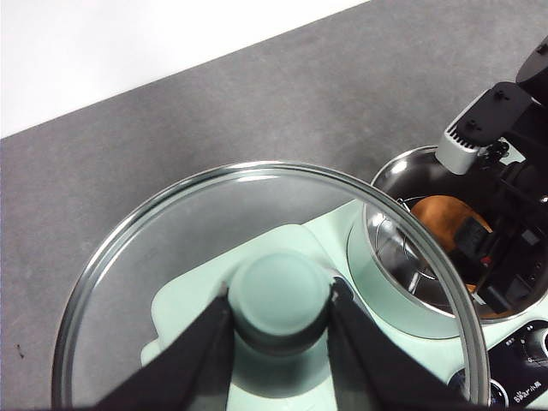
How far into the scene is the potato at column 445, row 218, counting from the camera? [cm] Digits only.

34.4

How far into the scene is the steamer at column 381, row 274, counting from the camera? [cm] Digits only.

30.5

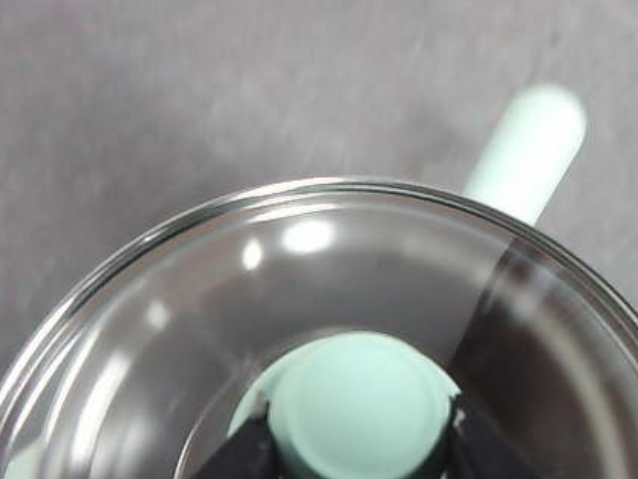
How far into the scene is the spot at column 35, row 389, counting from the camera? [cm] Digits only.

16.0

How far into the scene is the mint knob at column 360, row 423, counting from the camera? [cm] Digits only.

11.0

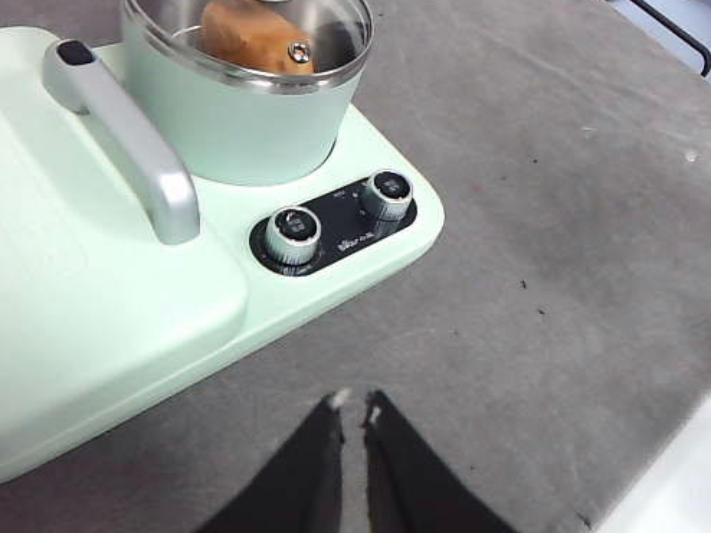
How far into the scene is the orange-brown potato at column 249, row 35, counting from the camera? [cm] Digits only.

40.5

How far into the scene is the lid at column 246, row 2, counting from the camera? [cm] Digits only.

41.0

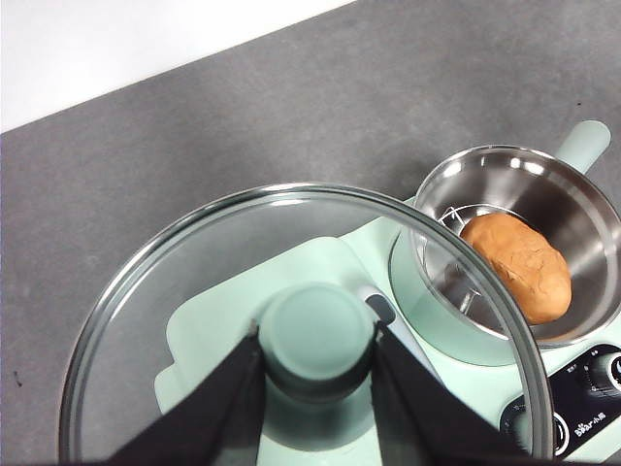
How far into the scene is the potato at column 516, row 264, counting from the camera? [cm] Digits only.

31.3

How far into the scene is the spot at column 490, row 88, counting from the camera? [cm] Digits only.

55.8

